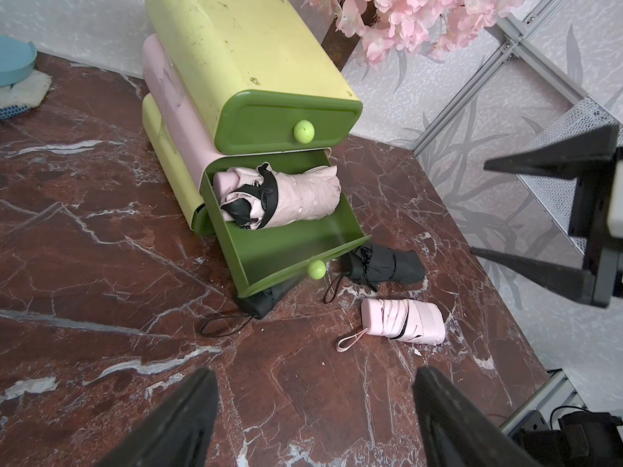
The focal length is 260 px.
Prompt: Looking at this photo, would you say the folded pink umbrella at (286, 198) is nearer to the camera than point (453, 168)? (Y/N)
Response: Y

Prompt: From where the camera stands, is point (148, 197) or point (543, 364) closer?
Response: Point (148, 197)

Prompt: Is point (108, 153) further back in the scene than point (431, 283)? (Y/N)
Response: N

